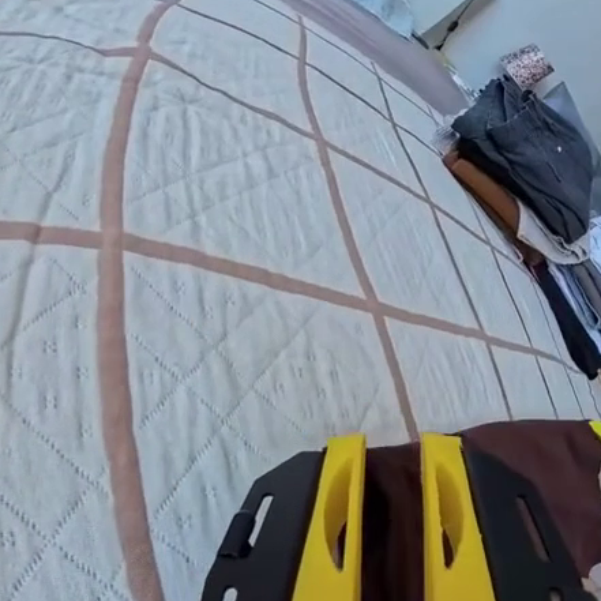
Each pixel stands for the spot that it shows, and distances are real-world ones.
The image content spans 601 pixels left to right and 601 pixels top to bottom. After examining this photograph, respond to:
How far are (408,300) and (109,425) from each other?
0.938 feet

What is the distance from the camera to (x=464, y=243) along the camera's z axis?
56.5 centimetres

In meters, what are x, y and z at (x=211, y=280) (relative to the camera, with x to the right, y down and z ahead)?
(-0.053, -0.014, 0.235)

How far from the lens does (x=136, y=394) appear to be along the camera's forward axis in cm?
17.0

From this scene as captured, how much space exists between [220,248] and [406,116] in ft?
2.149

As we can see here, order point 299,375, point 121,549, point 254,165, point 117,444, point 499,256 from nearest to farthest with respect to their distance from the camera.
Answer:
point 121,549
point 117,444
point 299,375
point 254,165
point 499,256

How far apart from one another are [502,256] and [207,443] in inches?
27.17

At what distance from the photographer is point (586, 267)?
727 mm

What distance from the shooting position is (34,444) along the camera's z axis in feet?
0.434

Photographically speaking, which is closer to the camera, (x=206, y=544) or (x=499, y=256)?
(x=206, y=544)

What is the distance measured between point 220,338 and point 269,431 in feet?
0.191

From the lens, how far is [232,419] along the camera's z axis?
0.629ft

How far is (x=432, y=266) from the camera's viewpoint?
444 mm

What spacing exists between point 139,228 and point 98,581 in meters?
0.184

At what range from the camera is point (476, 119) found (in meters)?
0.728

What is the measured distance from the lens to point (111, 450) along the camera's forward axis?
0.489 ft

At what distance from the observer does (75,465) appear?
0.449 feet

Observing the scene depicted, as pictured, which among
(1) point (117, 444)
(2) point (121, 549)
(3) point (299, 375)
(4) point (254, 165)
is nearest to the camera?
(2) point (121, 549)

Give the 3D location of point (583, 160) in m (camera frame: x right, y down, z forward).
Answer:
(0.664, -0.419, 0.800)

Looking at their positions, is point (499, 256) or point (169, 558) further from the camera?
point (499, 256)

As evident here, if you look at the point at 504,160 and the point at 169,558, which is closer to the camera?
the point at 169,558

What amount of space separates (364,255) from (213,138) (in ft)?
0.543

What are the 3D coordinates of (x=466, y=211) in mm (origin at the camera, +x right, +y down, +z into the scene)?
(287, -176, 667)
